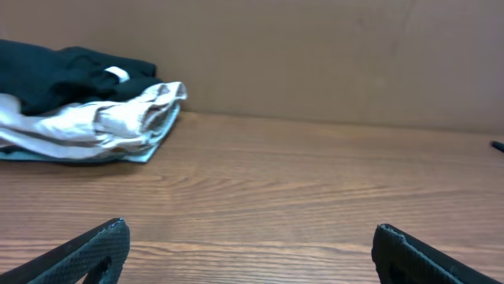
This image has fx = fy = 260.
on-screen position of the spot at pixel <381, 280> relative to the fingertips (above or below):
below
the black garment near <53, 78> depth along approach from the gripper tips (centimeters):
26
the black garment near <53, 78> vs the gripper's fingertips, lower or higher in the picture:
higher
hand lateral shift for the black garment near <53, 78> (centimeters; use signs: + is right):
-26
